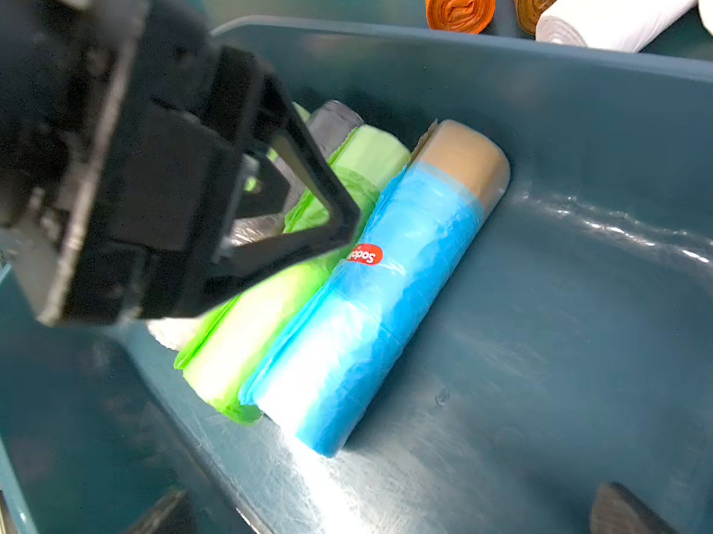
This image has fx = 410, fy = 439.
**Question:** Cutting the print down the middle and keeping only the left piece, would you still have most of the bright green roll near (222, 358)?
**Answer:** yes

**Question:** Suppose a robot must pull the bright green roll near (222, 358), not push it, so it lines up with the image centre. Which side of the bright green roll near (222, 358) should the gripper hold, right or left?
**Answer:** right

